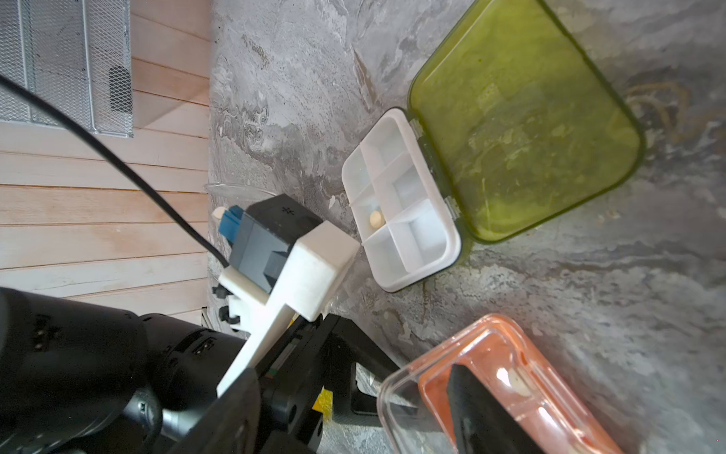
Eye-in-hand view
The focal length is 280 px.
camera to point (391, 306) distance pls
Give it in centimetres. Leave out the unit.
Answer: 19.6
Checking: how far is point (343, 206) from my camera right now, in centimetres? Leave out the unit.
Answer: 23.3
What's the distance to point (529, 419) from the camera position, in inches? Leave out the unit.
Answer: 5.0
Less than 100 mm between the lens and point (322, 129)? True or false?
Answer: false
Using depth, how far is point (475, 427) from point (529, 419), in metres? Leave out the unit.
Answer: 0.073
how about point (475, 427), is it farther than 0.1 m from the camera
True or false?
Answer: false
